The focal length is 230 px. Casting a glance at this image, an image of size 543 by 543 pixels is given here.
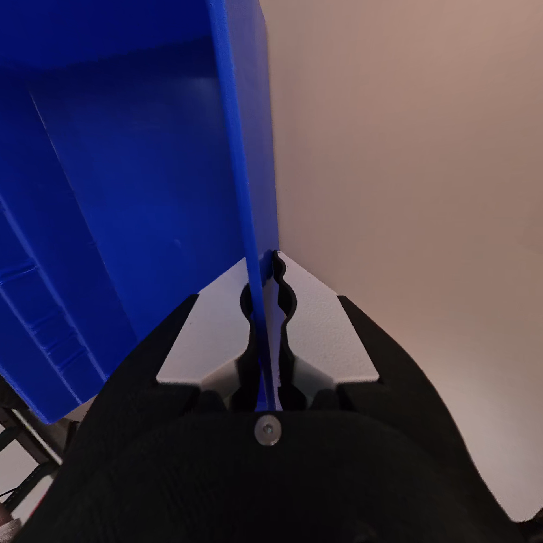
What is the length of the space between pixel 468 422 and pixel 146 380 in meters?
0.31

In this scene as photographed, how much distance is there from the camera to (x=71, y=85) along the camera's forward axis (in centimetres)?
16.2

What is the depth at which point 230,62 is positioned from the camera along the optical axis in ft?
0.22

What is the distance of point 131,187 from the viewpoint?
19.0cm

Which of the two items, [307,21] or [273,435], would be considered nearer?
[273,435]

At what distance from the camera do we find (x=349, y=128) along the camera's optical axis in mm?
141

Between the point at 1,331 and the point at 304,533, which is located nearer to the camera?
the point at 304,533

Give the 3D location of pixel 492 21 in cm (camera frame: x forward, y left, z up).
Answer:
(11.0, -10.7, 12.1)

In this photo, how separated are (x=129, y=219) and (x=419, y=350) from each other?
0.28 m

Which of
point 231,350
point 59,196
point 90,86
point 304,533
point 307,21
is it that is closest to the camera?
point 304,533

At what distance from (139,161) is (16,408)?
592 mm

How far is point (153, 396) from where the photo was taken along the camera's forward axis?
0.06 m

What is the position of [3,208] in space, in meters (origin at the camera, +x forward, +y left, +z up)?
(0.160, 0.189, 0.045)

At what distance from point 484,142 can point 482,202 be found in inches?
1.36

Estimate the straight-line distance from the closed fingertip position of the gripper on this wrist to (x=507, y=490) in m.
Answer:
0.39

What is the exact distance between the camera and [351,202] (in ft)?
0.53

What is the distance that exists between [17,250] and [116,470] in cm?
20.9

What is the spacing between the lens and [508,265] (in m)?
0.16

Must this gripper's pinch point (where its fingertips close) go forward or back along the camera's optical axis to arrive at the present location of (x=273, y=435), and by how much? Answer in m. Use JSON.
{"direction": "back", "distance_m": 0.102}

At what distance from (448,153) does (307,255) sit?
0.11m

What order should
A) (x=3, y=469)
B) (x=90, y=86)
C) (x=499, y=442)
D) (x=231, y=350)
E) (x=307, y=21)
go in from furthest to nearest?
1. (x=3, y=469)
2. (x=499, y=442)
3. (x=90, y=86)
4. (x=307, y=21)
5. (x=231, y=350)

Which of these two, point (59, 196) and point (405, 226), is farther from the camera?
point (59, 196)

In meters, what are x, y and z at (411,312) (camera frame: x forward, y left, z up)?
(0.188, -0.116, -0.034)

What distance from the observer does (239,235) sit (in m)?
0.19

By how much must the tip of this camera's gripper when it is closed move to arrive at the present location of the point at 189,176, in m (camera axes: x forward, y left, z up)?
(0.022, 0.062, 0.059)

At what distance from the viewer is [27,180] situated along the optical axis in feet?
0.56

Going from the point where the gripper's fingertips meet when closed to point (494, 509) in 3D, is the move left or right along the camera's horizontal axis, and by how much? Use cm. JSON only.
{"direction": "right", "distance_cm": 4.3}
